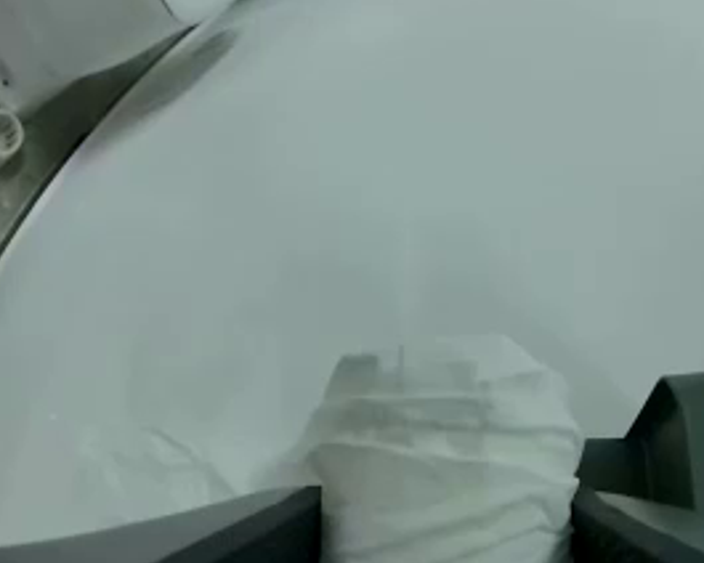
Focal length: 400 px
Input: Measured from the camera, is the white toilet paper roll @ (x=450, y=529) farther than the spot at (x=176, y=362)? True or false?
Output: False.
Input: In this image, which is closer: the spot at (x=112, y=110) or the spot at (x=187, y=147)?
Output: The spot at (x=187, y=147).
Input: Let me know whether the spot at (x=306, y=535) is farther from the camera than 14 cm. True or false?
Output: False.
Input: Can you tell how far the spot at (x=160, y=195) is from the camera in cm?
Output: About 51 cm.
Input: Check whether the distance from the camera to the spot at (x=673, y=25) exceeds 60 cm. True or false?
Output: False.
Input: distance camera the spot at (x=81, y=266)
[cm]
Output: About 51 cm.
